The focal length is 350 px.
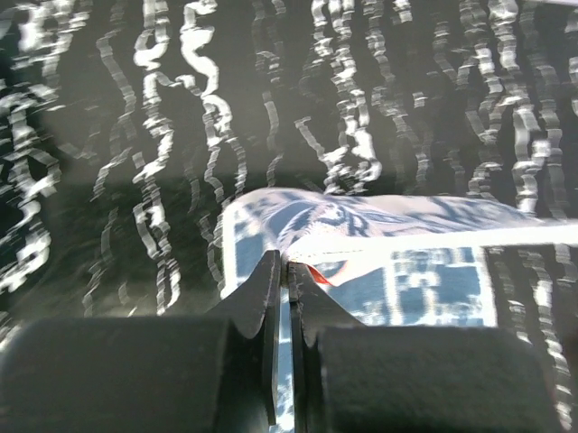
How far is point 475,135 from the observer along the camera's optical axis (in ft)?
1.232

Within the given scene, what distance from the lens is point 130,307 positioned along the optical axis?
0.272m

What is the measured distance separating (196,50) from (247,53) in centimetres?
4.5

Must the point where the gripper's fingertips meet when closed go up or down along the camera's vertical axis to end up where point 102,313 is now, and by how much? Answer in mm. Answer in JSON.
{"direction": "down", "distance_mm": 52}

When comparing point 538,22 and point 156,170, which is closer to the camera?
point 156,170

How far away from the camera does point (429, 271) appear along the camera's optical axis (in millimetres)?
337

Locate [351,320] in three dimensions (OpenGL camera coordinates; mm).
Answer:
(14, -23, -81)

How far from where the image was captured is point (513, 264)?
368 mm

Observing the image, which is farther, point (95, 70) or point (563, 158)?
point (563, 158)

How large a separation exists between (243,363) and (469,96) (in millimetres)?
413

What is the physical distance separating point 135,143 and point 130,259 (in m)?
0.094

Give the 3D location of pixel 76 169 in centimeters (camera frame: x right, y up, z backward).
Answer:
(-16.8, 4.0, -27.4)

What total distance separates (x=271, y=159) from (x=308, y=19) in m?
0.149

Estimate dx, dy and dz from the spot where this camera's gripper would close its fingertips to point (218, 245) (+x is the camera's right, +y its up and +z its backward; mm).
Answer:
(-58, -2, -146)

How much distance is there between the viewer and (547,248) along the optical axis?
38.2 centimetres

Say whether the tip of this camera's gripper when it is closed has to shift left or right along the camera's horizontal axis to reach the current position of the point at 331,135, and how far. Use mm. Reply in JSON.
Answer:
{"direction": "right", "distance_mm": 41}

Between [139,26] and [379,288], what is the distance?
313 mm

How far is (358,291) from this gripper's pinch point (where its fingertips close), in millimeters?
186

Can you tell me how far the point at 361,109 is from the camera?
1.130 ft

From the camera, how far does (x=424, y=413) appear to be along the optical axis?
0.029 meters

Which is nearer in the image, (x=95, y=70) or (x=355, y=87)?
(x=95, y=70)

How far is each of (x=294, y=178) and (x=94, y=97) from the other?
178 millimetres

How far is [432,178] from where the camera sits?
35.5 cm

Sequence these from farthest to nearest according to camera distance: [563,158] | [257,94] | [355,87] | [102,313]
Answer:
[563,158] > [355,87] > [257,94] > [102,313]

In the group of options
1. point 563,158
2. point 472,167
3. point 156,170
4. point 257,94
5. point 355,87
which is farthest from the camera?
point 563,158

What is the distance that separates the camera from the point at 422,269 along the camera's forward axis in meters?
0.336

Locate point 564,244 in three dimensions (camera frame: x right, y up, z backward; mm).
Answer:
(306, -27, -389)
